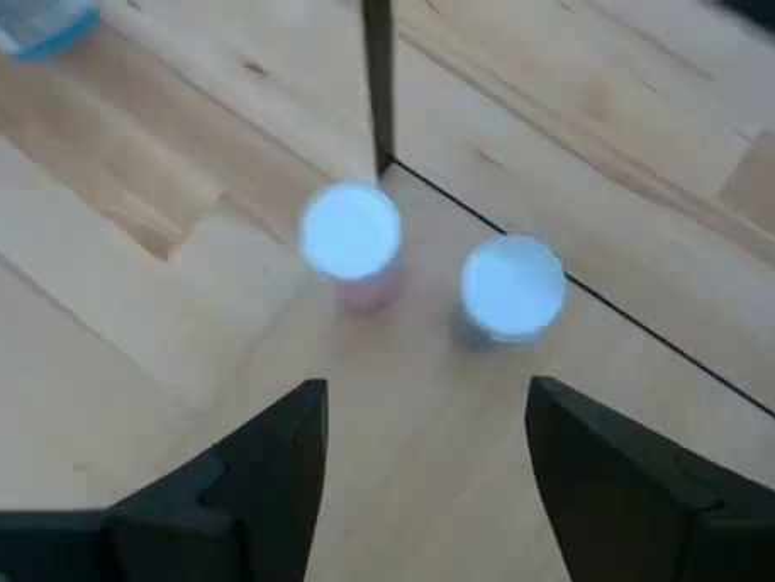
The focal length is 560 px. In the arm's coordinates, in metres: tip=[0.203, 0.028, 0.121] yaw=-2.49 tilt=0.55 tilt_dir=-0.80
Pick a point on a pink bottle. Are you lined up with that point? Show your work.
Pink bottle: at (350, 246)
Spot straight below the gripper: (426, 408)
Offset right in the picture ~ -0.020 m
Offset up in the picture ~ 0.040 m
Picture right, in the arm's axes = (cos(yaw), sin(yaw)) = (cos(-2.49), sin(-2.49)) = (-0.795, -0.606)
Picture up, in the arm's axes = (-sin(yaw), cos(yaw)) = (0.606, -0.795)
Move = offset right * picture right + offset up * picture up = -0.020 * (-0.795, -0.606) + 0.040 * (0.606, -0.795) = (0.040, -0.020) m
Target = tip + move = (0.203, 0.028) + (0.040, -0.020) = (0.243, 0.008) m
Length of the move = sqrt(0.040**2 + (-0.020)**2) = 0.045 m
Lined up (within 0.02 m)? 0.045 >= 0.02, so no
